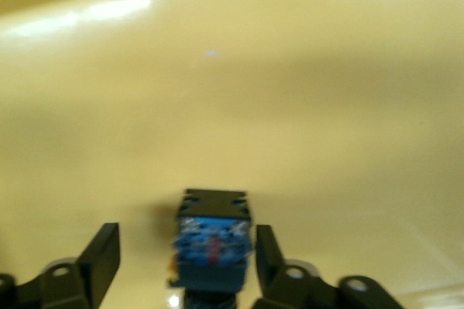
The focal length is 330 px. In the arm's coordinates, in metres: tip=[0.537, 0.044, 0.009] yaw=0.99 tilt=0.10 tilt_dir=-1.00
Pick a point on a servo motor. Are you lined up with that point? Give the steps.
Servo motor: at (211, 238)
Where the gripper would land: (190, 240)
Offset right in the picture: about 0.012 m
Offset up in the picture: about 0.008 m
Picture right, in the arm's axes = (cos(yaw), sin(yaw)) = (cos(0.99), sin(0.99)) = (0.549, 0.836)
Picture up, in the arm's axes = (-sin(yaw), cos(yaw)) = (-0.836, 0.549)
Move = offset right * picture right + offset up * picture up = 0.012 * (0.549, 0.836) + 0.008 * (-0.836, 0.549) = (0.000, 0.014) m
Target = tip + move = (0.537, 0.044) + (0.000, 0.014) = (0.537, 0.058) m
Length of the move = sqrt(0.000^2 + 0.014^2) = 0.014 m
Lined up (within 0.02 m)? 0.014 < 0.02, so yes
